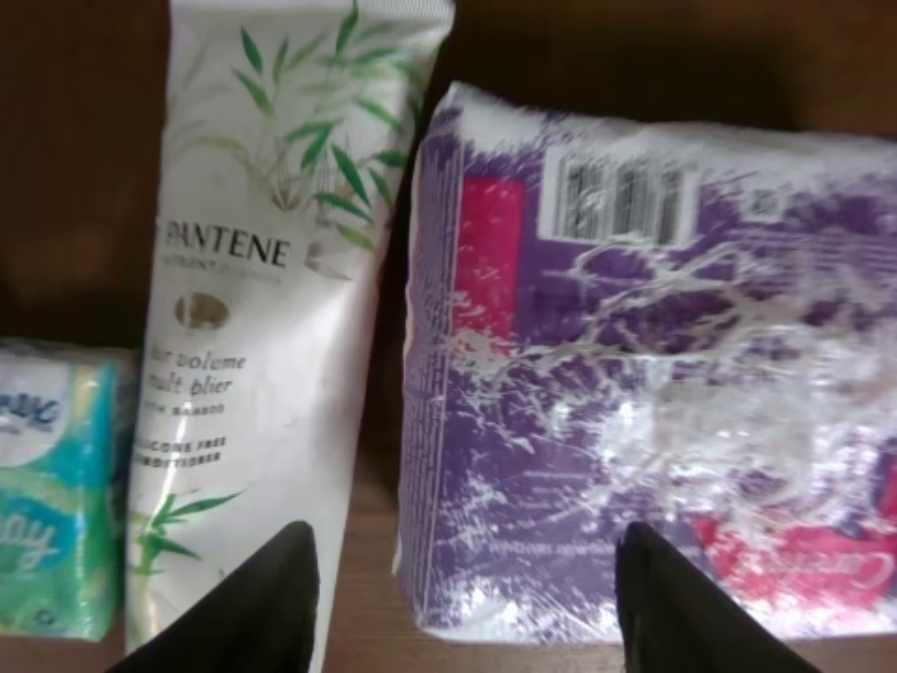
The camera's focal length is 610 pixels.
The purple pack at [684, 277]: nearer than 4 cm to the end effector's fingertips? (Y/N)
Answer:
N
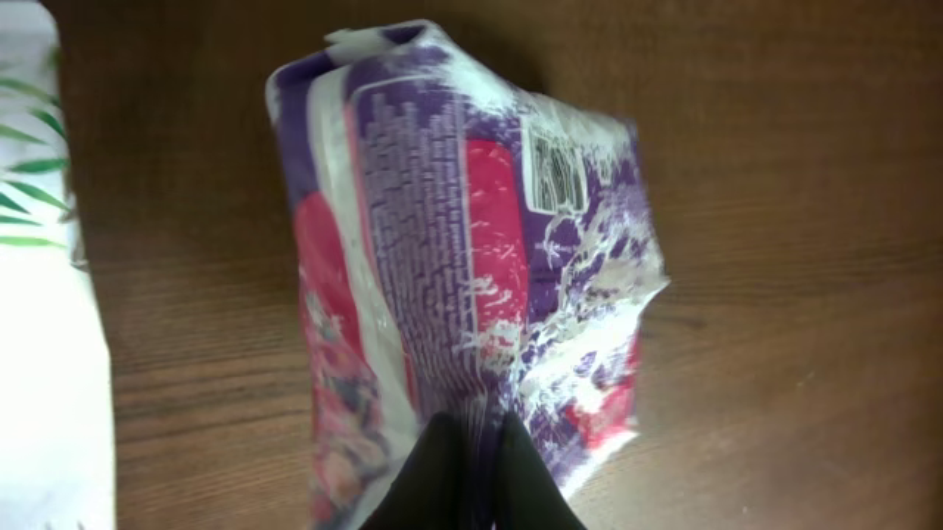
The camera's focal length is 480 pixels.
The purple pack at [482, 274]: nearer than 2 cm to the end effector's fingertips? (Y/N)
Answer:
N
